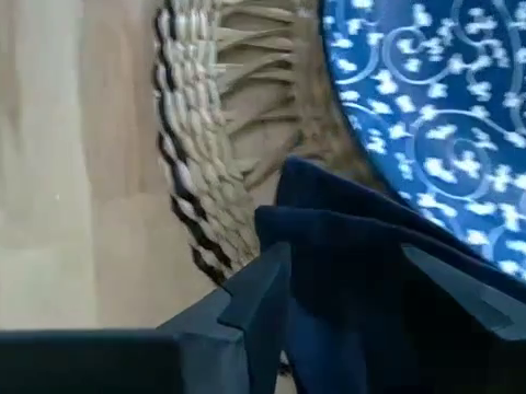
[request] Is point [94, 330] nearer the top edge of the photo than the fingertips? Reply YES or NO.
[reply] NO.
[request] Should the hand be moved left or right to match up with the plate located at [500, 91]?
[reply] My answer: right.
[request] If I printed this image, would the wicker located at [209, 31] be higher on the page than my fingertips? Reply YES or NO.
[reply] YES.
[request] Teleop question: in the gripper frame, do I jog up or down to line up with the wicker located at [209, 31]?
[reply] Move the gripper up.
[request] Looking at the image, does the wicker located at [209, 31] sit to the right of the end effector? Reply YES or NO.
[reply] NO.
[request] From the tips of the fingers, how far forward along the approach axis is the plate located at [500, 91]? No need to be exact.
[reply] It's 4 cm.
